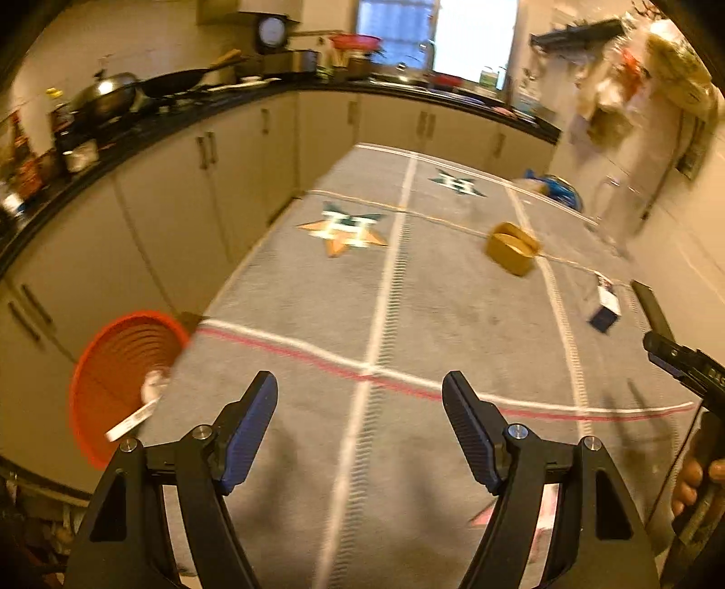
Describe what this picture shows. A kitchen with pale cabinets and a dark countertop surrounds a table with a grey striped covering and a few small items on it, with black gripper fingers in the foreground.
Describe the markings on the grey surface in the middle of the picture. It has pale and red stripes that cross each other, along with star shapes bearing letters.
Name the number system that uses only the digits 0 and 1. Binary
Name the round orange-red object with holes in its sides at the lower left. A plastic basket
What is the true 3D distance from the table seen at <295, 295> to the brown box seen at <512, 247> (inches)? 9.8 in
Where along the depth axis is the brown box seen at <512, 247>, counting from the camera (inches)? 11.4 in
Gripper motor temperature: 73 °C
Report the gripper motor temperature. The gripper motor temperature is 73 °C.
